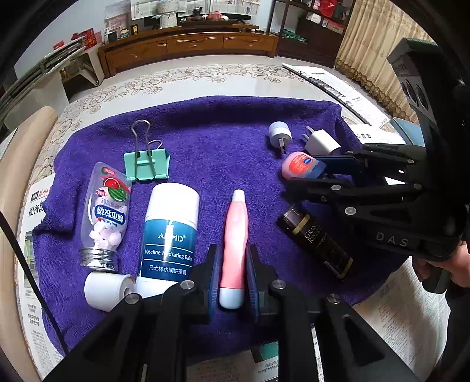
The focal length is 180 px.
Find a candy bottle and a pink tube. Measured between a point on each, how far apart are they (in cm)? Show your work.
Candy bottle: pixel (106, 214), depth: about 10.2 cm
Pink tube: pixel (235, 244), depth: about 11.8 cm
Offset across the image: about 9.0 cm
Depth offset = 11.8 - 10.2 = 1.6 cm
Total distance = sqrt(offset across the image^2 + depth offset^2) = sqrt(9.0^2 + 1.6^2) = 9.1 cm
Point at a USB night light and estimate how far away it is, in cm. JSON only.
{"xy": [280, 135], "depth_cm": 16.2}
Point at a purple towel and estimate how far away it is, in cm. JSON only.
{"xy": [211, 141], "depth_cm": 17.4}
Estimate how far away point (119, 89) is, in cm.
24.1
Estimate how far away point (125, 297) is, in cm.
6.3
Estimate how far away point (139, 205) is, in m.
0.136
